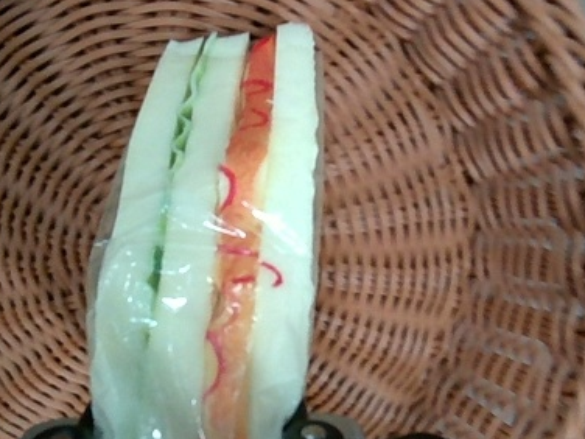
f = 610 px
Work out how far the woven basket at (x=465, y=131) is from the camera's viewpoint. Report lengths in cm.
Estimated at 21 cm.
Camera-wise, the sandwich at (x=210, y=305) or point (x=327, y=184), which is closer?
Looks like the sandwich at (x=210, y=305).
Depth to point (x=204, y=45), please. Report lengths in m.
Somewhere near 0.16 m.
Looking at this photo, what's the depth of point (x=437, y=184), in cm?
Approximately 21 cm.
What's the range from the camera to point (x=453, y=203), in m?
It's 0.22 m away.
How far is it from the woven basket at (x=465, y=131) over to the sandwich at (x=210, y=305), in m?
roughly 0.12 m
